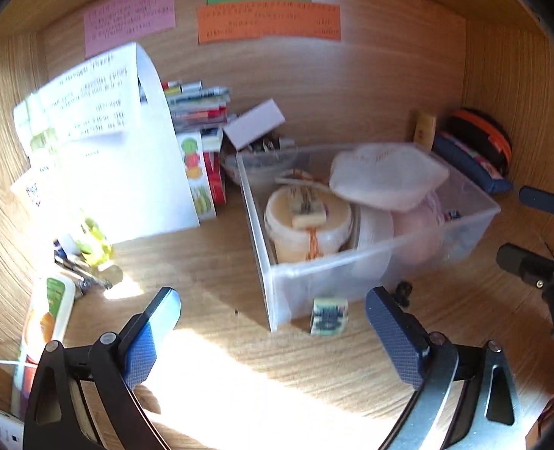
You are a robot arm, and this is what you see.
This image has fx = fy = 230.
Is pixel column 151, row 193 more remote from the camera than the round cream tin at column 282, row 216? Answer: yep
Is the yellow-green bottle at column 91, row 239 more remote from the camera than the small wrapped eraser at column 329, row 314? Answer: yep
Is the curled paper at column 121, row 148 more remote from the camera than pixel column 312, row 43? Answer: nope
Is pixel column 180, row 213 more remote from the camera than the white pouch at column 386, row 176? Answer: yep
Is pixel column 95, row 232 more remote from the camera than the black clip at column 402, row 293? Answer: yep
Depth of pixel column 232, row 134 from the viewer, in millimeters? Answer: roughly 262 mm
